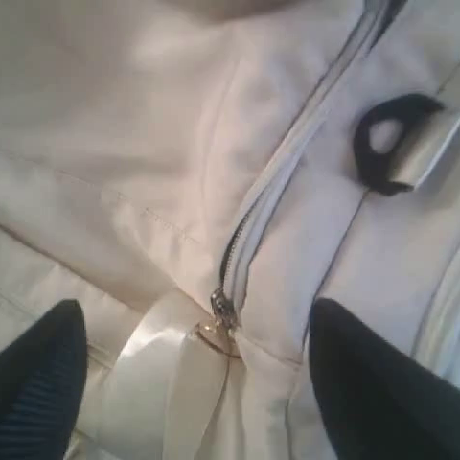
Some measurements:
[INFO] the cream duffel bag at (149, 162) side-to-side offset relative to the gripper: left by 0.027 m
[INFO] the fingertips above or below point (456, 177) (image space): below
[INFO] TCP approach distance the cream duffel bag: 0.191 m
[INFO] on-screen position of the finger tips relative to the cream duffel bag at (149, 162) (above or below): below
